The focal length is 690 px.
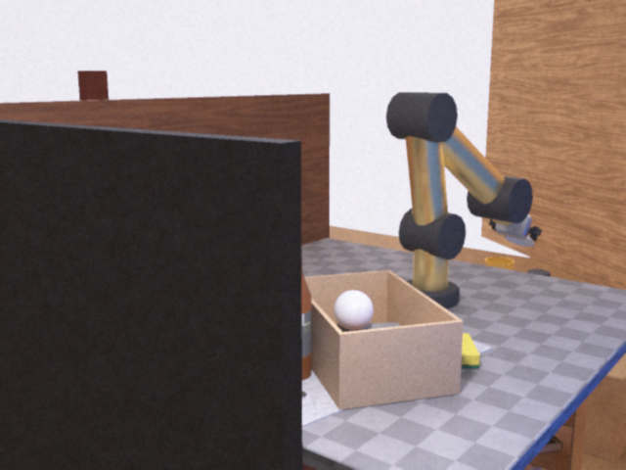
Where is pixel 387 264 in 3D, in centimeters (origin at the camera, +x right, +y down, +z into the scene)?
(20.0, 8.0, 183.9)

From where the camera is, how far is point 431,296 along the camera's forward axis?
147.1 centimetres

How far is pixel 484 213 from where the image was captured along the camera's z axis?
154.5 centimetres

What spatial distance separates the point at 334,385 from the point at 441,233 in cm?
51.2

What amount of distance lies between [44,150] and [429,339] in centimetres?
65.5

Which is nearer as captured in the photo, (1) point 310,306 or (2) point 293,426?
(2) point 293,426

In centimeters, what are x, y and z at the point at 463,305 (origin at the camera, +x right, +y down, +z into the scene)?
(32.9, 15.6, 150.7)

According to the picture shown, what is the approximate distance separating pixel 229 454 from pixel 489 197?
1.116m

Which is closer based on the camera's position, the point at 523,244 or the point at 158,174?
the point at 158,174

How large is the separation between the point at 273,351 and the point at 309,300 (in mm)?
651

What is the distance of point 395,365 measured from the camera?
1.041m

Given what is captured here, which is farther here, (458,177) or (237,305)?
(458,177)

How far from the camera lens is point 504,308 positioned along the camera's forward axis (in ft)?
4.881

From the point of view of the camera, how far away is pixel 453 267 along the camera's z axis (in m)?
1.810

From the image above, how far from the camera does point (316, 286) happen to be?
4.254 ft

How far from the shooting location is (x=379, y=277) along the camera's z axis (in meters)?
1.329

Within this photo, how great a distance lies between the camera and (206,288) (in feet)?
1.620

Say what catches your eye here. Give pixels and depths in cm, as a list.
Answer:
- ball (353, 309): 113.7 cm
